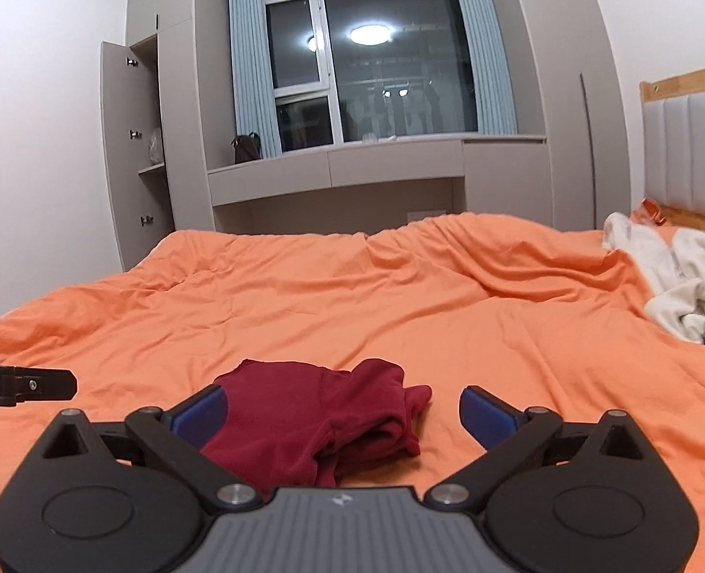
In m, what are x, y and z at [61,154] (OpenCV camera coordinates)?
(-1.532, -0.719, 1.374)

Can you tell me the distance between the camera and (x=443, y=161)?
5.713ft

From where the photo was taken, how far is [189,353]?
674mm

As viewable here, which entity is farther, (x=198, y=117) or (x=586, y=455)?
(x=198, y=117)

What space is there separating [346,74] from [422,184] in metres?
1.083

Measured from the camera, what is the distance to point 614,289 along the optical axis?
26.82 inches

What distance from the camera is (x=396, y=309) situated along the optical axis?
0.761m

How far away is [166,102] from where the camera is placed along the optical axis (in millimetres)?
1803

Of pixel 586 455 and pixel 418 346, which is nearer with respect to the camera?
pixel 586 455

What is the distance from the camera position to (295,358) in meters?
0.617

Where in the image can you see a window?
(374, 64)

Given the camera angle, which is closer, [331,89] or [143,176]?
[143,176]

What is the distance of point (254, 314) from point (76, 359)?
44.8 centimetres

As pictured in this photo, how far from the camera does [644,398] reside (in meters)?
0.329

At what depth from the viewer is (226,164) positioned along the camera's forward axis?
7.020 ft

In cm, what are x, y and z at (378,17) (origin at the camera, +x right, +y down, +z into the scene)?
(20.7, -204.7, 221.5)

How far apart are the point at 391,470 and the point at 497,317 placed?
1.440 ft

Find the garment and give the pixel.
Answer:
[320, 411]

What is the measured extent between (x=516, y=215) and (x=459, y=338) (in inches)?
55.59
